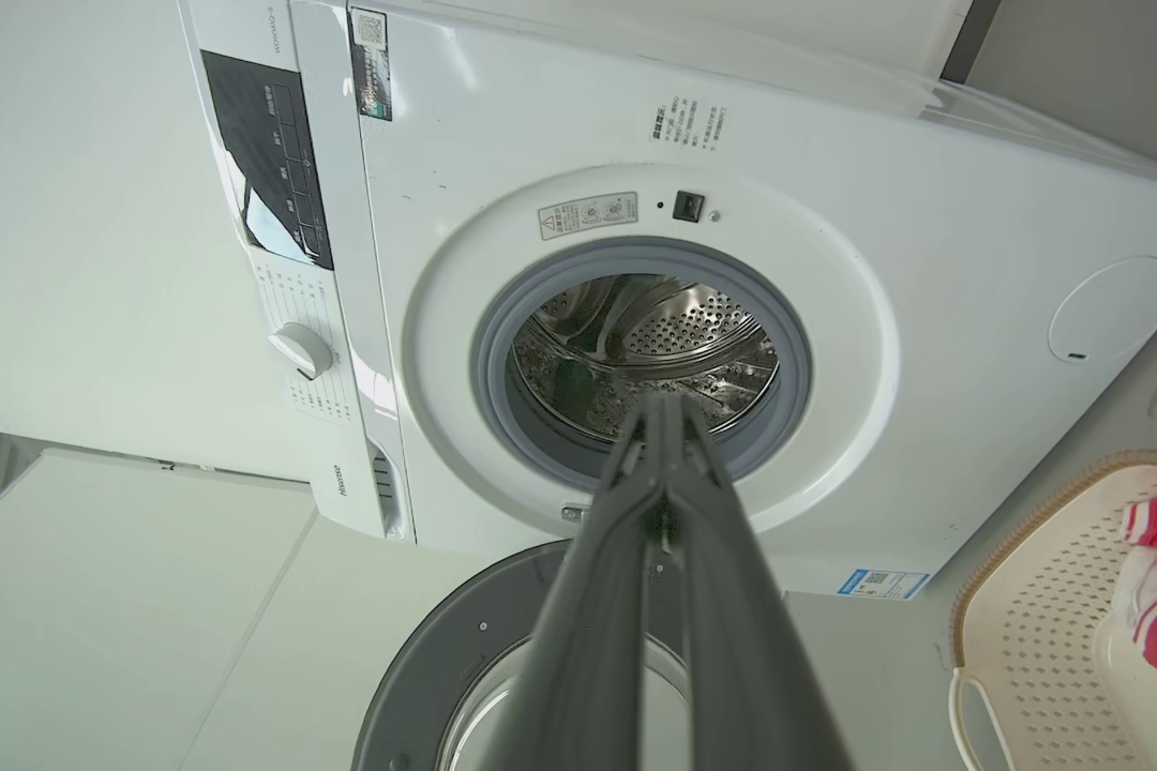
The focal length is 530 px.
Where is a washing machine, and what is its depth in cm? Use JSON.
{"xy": [591, 205], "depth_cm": 42.2}
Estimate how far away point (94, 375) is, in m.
1.231
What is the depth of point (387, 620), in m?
1.184
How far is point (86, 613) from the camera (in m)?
1.089
